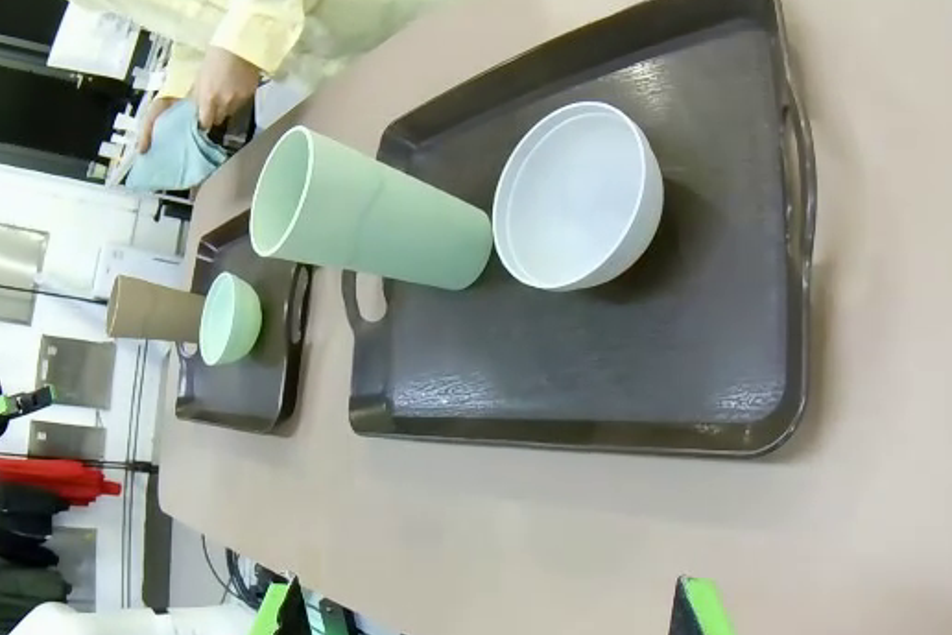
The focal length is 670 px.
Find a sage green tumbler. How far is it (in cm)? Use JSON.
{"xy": [334, 207], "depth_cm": 38.8}
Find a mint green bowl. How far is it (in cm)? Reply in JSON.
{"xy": [233, 316], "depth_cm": 72.1}
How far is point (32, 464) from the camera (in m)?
3.225
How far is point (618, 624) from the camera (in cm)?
37.9
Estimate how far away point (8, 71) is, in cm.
275.9
